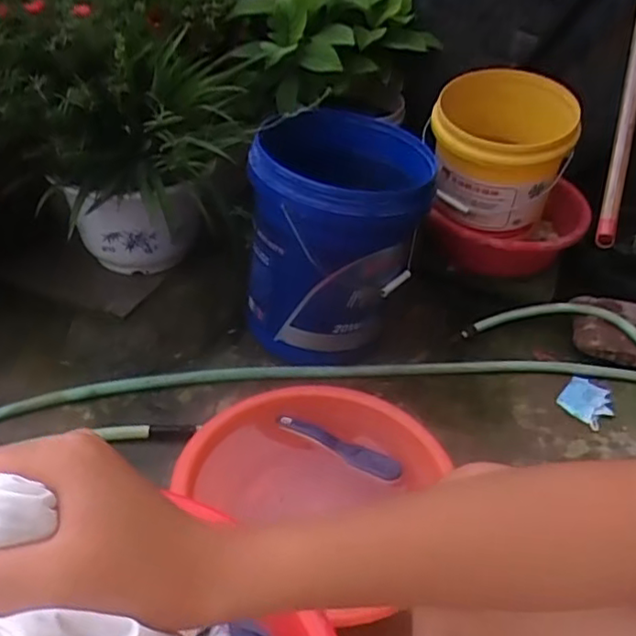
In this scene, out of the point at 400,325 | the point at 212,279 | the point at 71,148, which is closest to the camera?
the point at 71,148

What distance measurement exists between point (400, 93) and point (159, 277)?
649 mm

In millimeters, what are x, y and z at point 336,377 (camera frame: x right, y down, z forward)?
(34, 106, 1123)

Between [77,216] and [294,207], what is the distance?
1.540 ft

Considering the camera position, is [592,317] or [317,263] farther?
[592,317]

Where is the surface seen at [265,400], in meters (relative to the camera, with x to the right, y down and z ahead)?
(-0.078, 0.123, 0.928)

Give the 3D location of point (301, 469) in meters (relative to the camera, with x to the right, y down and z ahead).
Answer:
(-0.024, 0.218, 0.899)

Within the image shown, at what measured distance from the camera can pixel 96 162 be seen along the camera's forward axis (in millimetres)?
1035

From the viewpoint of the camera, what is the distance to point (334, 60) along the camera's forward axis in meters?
1.19

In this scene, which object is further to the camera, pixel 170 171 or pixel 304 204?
pixel 170 171

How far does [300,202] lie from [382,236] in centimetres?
14.0

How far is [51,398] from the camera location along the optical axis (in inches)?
39.65

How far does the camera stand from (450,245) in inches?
48.37

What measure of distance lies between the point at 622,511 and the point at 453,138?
0.93 meters

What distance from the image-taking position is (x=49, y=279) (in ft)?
3.90

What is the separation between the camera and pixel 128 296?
48.79 inches

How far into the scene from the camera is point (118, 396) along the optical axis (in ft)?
3.40

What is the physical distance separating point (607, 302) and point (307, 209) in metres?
0.68

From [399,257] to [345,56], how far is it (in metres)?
0.46

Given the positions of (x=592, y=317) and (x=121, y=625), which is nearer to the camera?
(x=121, y=625)

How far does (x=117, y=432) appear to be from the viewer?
3.194 feet

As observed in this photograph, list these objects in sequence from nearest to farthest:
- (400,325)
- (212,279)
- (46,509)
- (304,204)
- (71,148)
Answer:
(46,509)
(304,204)
(71,148)
(400,325)
(212,279)

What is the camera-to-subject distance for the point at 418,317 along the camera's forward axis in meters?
1.14
